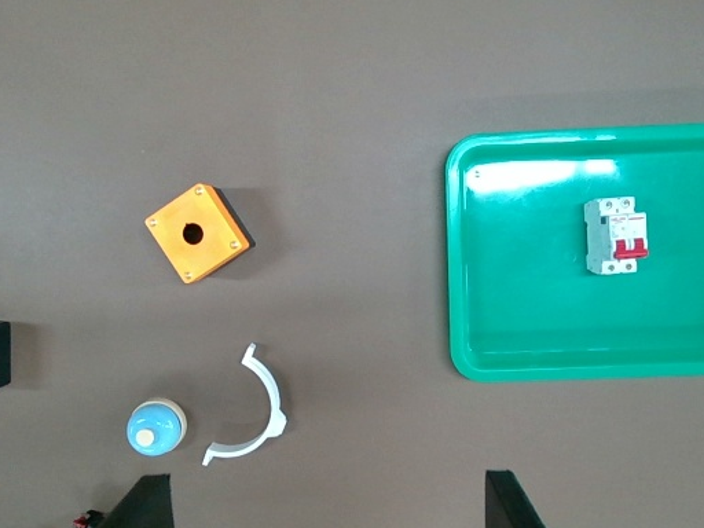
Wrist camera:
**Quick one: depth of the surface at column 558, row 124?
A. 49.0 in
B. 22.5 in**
B

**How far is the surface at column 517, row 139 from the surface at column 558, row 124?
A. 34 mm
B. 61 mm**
B

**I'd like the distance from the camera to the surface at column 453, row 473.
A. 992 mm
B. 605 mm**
B

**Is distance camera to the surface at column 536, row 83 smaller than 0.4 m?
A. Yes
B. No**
B

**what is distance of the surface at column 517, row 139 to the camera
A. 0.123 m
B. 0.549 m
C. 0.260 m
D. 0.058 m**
B

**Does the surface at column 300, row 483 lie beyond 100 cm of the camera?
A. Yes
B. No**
B

